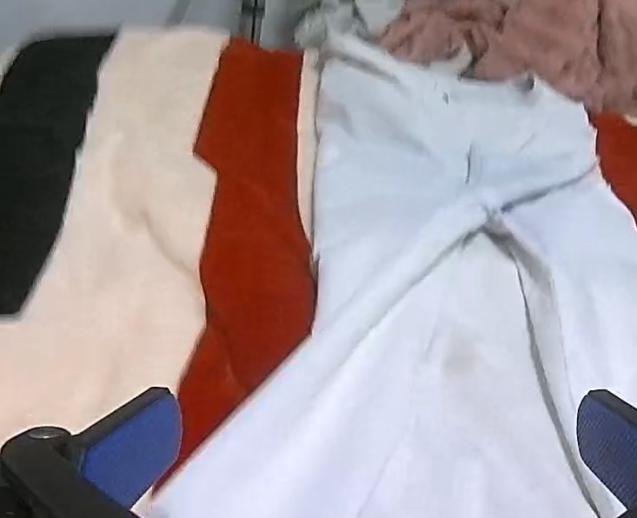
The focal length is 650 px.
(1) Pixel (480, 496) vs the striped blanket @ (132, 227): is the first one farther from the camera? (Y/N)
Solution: N
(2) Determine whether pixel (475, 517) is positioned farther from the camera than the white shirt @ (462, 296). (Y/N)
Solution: N
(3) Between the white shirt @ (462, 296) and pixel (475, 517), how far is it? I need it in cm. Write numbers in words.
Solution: Sixteen centimetres
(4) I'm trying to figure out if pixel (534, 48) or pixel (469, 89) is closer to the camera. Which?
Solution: Pixel (469, 89)
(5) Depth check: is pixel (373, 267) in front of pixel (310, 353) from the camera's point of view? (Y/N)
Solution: N
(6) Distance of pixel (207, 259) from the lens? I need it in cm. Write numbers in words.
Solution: Thirty-eight centimetres
